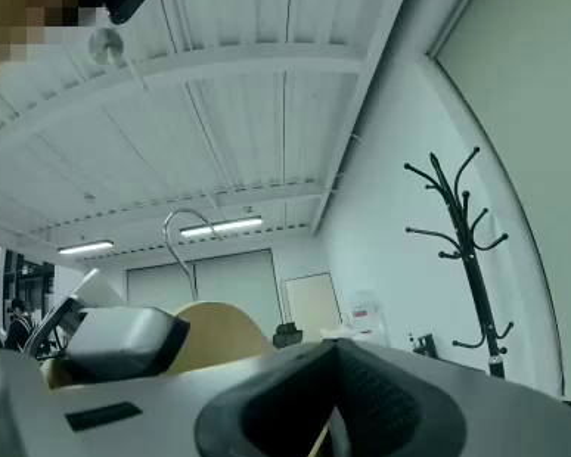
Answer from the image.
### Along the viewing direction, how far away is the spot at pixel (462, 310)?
Approximately 3.0ft

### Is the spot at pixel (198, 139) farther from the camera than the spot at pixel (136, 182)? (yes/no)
No

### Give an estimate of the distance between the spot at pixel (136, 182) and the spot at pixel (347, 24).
Approximately 8.9ft

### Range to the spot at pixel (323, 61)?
Approximately 4.0ft

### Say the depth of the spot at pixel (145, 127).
Approximately 6.0ft

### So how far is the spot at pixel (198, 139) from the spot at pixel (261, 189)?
Approximately 3.8ft

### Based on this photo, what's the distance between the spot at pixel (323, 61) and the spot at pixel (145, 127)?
Approximately 5.3ft

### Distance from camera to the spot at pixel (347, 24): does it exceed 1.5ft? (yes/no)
Yes

